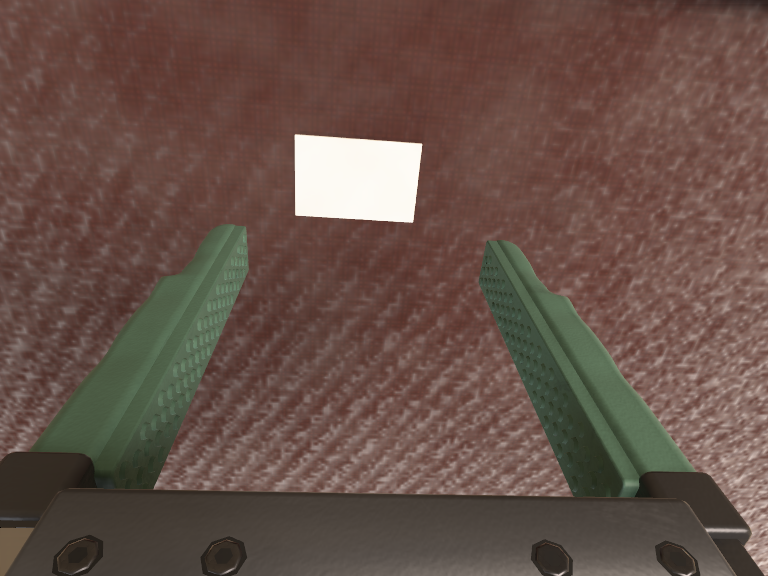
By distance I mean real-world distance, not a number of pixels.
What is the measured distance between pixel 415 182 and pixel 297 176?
0.189 ft

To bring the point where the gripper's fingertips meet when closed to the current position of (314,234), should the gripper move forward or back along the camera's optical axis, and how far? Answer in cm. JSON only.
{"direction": "forward", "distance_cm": 8.3}

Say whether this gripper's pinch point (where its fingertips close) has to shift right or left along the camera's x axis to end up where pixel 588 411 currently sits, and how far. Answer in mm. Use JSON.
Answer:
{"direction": "right", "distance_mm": 46}

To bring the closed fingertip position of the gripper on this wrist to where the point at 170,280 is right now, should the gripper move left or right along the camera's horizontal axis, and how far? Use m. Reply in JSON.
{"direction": "left", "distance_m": 0.049}

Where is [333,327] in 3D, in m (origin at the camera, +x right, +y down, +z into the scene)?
(-0.029, 0.023, 0.279)

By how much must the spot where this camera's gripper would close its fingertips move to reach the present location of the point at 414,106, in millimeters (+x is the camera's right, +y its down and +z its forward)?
(20, -72, 55)

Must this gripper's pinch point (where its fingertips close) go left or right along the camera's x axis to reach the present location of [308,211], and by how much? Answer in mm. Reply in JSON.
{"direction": "left", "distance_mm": 32}

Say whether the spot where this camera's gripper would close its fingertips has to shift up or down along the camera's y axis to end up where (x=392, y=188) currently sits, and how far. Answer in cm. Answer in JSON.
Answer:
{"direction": "up", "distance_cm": 3.8}

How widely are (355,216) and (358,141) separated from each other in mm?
37

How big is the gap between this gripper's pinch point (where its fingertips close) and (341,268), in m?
0.10

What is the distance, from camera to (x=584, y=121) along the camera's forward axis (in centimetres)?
22.9

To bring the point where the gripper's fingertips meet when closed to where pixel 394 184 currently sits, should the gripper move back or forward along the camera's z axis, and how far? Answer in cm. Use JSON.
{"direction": "forward", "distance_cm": 7.1}

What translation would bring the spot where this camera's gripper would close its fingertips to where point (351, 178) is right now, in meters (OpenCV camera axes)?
(-0.010, -0.042, 0.069)

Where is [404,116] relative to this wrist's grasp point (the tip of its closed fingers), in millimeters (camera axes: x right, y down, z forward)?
(15, -68, 57)

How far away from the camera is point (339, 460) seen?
33.3 cm

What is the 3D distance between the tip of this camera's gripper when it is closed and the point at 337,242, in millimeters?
89

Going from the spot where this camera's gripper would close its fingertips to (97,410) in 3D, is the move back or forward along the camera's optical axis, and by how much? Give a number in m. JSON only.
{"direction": "back", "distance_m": 0.085}

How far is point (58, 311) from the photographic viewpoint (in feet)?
0.88

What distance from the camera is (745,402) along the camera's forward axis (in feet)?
1.06

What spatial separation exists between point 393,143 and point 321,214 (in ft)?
0.16
